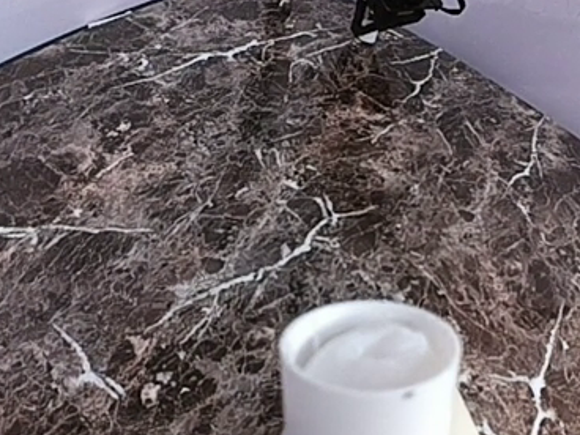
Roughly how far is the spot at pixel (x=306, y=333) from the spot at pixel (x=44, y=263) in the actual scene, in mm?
About 355 mm

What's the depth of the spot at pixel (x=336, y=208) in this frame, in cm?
About 46.4 cm

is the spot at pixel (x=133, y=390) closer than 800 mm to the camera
Yes

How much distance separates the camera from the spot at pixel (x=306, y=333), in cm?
About 6.4 cm

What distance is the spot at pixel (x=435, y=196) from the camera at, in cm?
About 50.5 cm

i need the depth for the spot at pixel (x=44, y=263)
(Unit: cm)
About 36.9 cm

